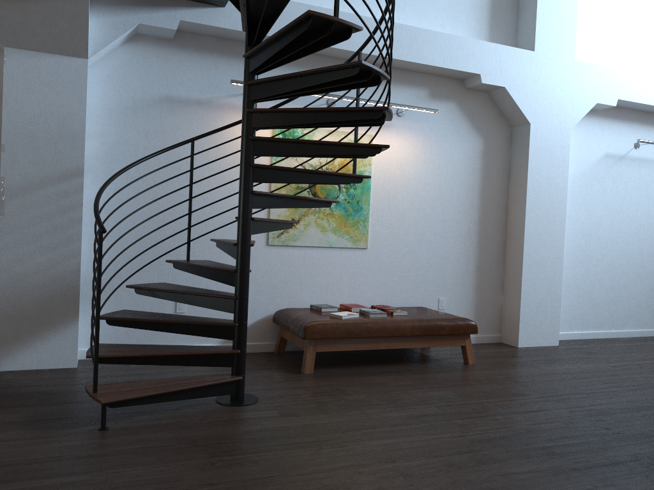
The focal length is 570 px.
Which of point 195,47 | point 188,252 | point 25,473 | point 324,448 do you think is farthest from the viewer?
point 195,47

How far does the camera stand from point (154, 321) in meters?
3.95

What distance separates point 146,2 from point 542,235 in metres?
4.78

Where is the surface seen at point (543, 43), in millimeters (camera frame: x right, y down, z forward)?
(2445, -2286, 6405)

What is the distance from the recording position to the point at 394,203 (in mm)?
6104

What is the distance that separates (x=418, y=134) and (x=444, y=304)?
75.5 inches

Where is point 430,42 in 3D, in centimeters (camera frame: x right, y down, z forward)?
(106, -209, 585)

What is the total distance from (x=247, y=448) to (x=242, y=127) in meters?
2.11

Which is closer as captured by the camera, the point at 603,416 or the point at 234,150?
the point at 603,416

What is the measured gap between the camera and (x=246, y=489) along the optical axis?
2.66 metres

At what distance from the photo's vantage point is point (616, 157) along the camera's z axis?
7319 millimetres

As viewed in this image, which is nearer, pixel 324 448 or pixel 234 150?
pixel 324 448

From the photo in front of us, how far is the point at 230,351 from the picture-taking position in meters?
3.92

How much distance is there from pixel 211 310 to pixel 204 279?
31 cm

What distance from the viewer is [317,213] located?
5.76 metres

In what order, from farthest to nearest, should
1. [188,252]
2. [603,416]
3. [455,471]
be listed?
[188,252]
[603,416]
[455,471]

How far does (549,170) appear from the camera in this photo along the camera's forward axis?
6518mm

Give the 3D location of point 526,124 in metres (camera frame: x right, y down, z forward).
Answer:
(2.27, -1.38, 6.44)

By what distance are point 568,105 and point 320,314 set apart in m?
3.88

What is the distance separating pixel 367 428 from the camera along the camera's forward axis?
3557mm

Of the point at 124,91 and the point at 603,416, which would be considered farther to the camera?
the point at 124,91

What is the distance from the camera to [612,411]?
415 cm

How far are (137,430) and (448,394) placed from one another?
232cm
